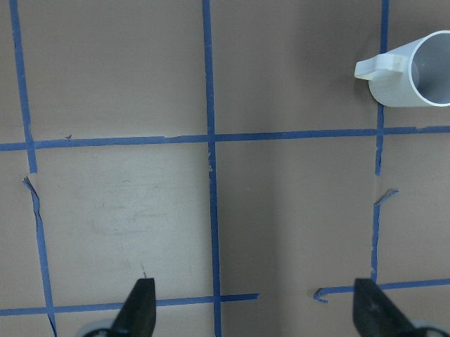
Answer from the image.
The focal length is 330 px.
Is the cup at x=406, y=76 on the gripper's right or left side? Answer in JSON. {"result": "right"}
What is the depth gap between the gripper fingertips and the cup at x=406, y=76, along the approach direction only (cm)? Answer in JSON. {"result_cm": 21.3}
